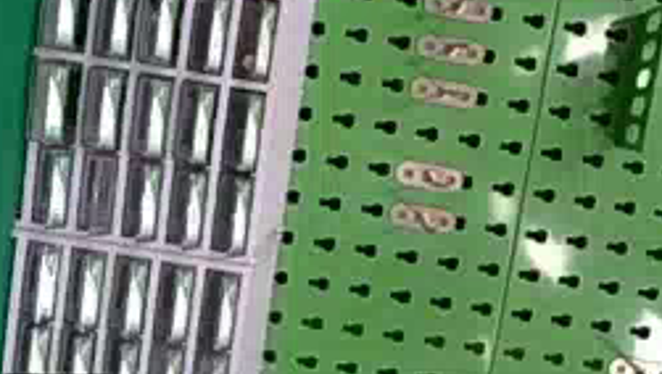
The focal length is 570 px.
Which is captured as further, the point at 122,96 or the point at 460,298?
the point at 460,298

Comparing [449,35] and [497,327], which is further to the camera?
[497,327]

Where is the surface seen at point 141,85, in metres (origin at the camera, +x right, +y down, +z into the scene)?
(-0.193, -0.105, 0.605)

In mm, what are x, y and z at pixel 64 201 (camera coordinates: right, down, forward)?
(-275, 14, 628)

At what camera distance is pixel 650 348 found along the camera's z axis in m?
0.769

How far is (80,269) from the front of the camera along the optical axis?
0.641 m

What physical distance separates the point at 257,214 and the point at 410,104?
0.268 metres

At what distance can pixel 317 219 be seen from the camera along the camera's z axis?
79.2 centimetres

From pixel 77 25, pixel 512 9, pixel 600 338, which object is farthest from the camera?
pixel 600 338

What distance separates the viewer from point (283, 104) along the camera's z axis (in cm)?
66.5

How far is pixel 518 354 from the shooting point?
31.78 inches

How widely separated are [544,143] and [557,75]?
0.094 meters

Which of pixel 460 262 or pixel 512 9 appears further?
pixel 460 262

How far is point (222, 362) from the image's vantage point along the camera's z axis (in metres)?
0.636

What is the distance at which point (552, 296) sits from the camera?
772 millimetres

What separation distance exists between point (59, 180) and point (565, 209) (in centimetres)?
61.6

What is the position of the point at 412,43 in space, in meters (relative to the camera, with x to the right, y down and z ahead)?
(0.110, -0.192, 0.743)

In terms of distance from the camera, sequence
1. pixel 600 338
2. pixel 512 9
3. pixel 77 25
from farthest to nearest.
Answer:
1. pixel 600 338
2. pixel 512 9
3. pixel 77 25

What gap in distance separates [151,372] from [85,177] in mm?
218

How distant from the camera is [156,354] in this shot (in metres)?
0.640

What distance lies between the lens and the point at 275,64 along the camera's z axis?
59.5 cm

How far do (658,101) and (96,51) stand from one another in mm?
634

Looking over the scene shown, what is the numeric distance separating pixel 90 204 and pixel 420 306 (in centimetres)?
43.6
